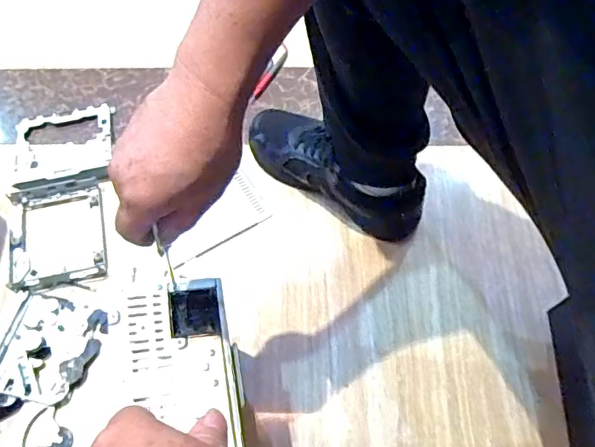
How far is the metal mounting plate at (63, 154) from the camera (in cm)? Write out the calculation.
Edge pixels: (15, 155), (113, 135)
True size ≈ 14.8 cm
Size in pixels = √((113 - 15)² + (155 - 135)²) = 100 px
Focal length ≈ 530 px
Distance from the camera = focal length × true size / size in pixels = 530 × 14.8 / 100 = 78.4 cm
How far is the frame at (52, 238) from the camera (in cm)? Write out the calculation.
Edge pixels: (55, 193), (55, 287)
True size ≈ 12.7 cm
Size in pixels = 287 - 193 = 94 px
Distance from the camera = focal length × true size / size in pixels = 530 × 12.7 / 94 = 71.6 cm
